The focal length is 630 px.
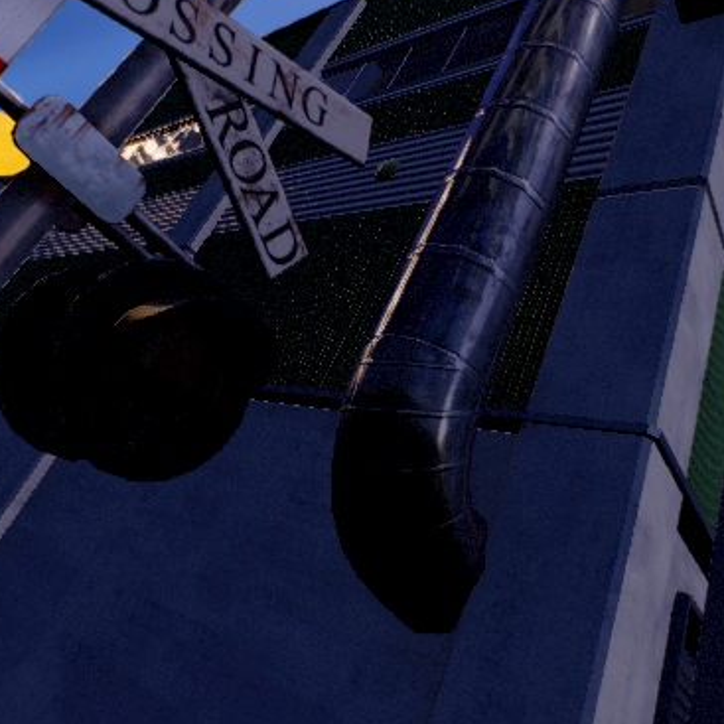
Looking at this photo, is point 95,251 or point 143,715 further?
point 95,251

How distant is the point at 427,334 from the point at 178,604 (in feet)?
12.7

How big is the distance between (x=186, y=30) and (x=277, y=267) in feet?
3.16

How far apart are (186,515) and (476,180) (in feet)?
15.2

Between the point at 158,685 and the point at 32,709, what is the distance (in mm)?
1722

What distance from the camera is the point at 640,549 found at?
13.8 ft

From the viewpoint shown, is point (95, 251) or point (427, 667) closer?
point (427, 667)

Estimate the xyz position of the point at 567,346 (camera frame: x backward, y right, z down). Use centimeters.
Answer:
(-513, 169, -14)

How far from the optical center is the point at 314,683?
16.3 feet

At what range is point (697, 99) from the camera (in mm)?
5886

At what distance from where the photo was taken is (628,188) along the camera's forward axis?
18.9 ft

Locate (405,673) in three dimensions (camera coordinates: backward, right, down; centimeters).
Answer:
(-462, 31, 218)

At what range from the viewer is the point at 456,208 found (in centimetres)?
479

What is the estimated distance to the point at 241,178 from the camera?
8.32ft

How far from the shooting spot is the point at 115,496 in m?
7.91

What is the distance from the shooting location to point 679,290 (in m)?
4.85

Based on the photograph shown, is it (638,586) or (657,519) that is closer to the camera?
(638,586)

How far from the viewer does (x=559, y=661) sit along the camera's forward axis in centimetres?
389

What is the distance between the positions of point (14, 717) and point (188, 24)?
277 inches

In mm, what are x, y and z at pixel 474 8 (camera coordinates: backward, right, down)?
(-10381, 1940, -6083)

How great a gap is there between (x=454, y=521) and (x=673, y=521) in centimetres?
183

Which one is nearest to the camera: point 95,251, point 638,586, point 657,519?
point 638,586

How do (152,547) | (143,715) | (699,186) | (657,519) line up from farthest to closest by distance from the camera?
(152,547), (143,715), (699,186), (657,519)
